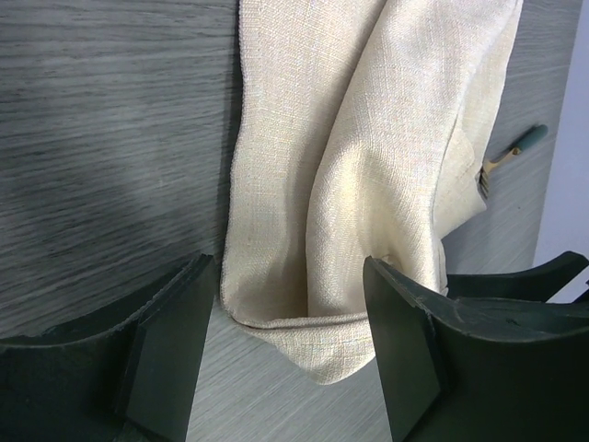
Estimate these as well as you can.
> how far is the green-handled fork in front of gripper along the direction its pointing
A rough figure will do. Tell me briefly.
238 millimeters.
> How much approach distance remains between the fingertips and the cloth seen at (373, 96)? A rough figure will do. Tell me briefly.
70 millimeters more.
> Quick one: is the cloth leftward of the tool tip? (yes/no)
no
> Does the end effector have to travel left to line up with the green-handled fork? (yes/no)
no
